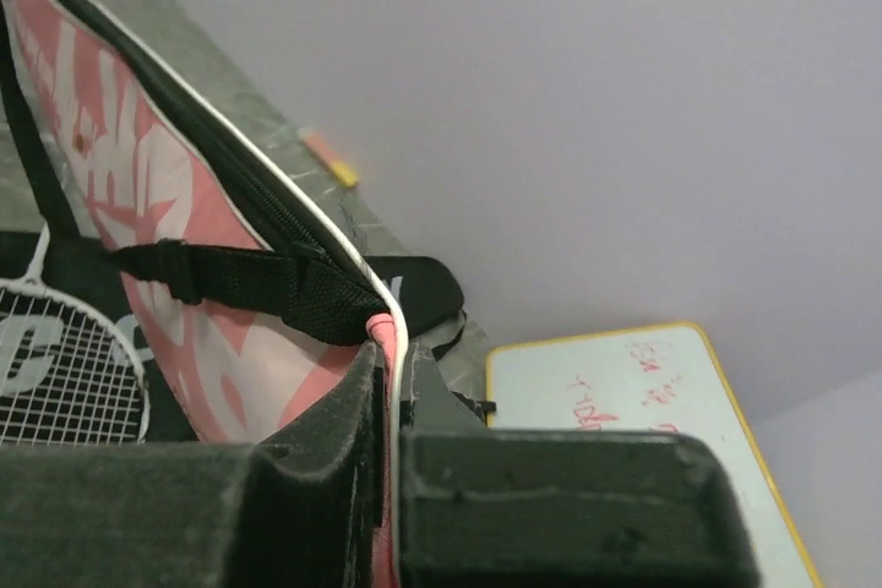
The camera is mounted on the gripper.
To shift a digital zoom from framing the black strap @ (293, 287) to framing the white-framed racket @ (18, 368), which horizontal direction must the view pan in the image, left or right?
Left

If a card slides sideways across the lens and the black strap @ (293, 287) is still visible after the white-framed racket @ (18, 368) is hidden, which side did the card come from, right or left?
Left

